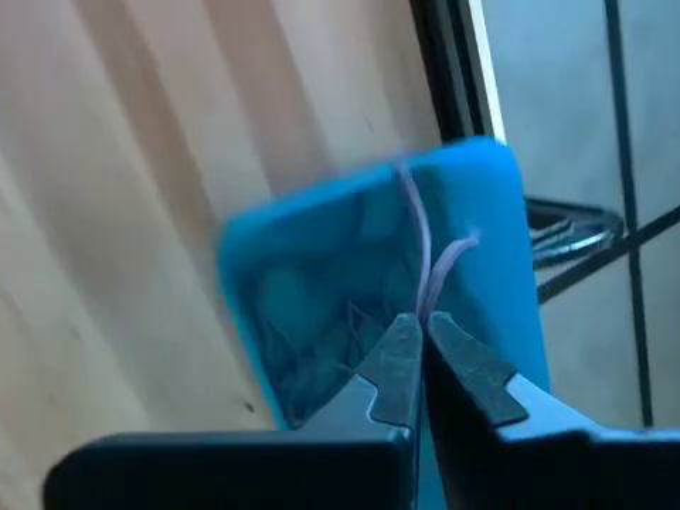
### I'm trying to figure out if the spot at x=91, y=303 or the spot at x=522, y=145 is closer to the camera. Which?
spot at x=91, y=303

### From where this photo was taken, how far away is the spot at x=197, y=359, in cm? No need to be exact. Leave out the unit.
22

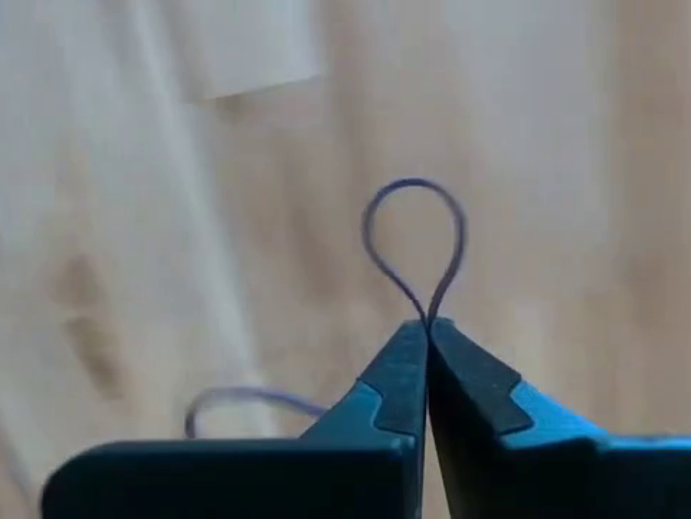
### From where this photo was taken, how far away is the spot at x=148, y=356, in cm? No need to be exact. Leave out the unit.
16

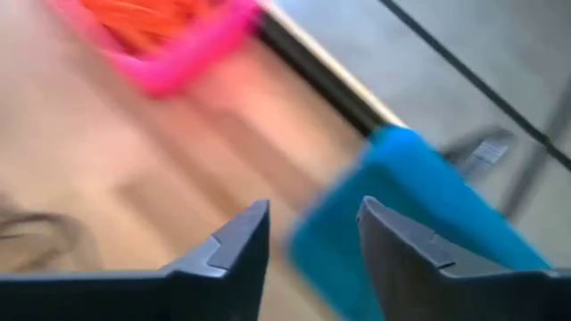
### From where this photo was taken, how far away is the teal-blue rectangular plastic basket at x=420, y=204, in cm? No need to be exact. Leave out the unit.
25

